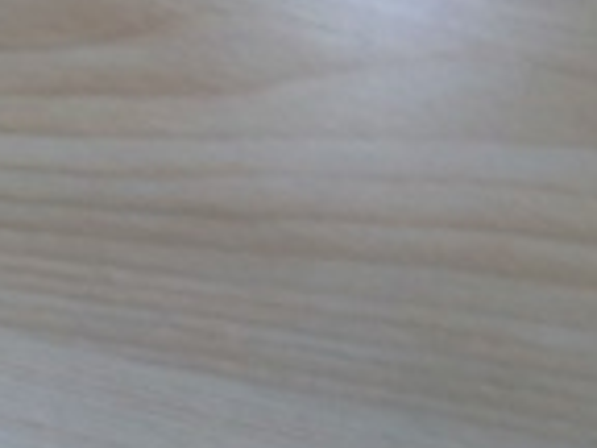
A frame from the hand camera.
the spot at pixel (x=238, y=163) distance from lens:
17.6 centimeters.
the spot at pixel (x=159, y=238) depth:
16.2 centimeters.
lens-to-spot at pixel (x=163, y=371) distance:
14.6 centimeters.
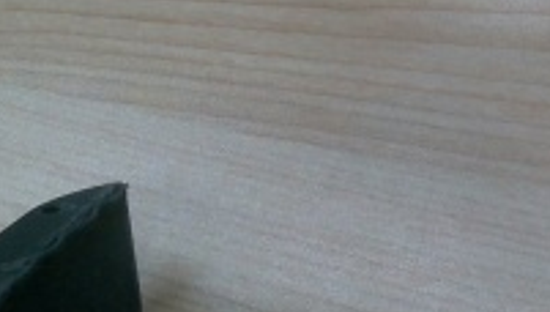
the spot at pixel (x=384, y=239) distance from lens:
10.0 centimeters.
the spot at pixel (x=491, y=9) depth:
11.9 centimeters.
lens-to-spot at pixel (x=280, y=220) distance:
10.5 centimeters.
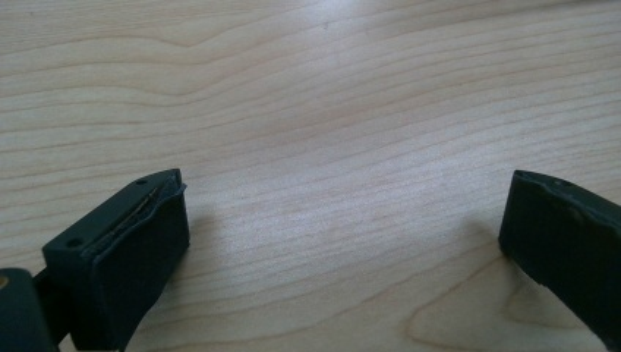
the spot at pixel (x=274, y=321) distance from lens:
9.0 centimeters.
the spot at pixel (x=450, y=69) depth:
12.5 centimeters.
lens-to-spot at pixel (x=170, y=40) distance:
13.2 centimeters.
